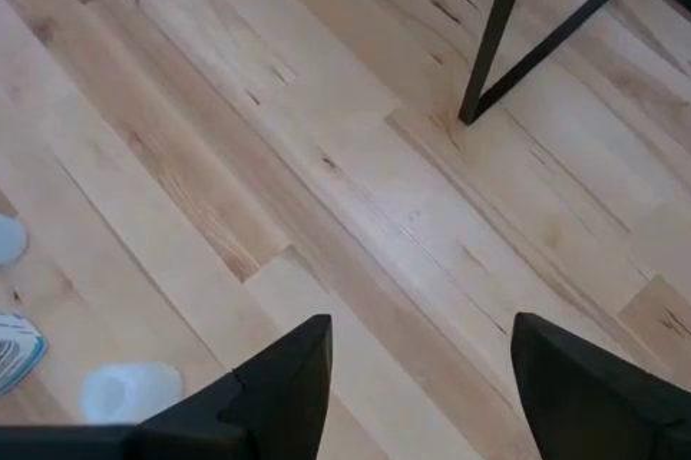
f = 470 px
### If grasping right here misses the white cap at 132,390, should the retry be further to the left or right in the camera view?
Left.

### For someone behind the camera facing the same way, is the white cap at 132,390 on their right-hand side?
No.

